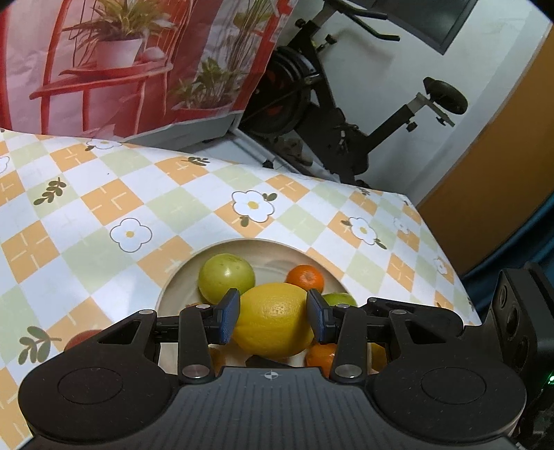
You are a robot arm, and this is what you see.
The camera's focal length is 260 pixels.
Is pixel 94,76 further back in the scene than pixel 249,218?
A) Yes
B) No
A

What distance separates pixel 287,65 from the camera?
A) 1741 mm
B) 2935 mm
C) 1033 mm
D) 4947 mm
C

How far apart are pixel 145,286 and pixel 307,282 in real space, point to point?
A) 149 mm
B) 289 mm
A

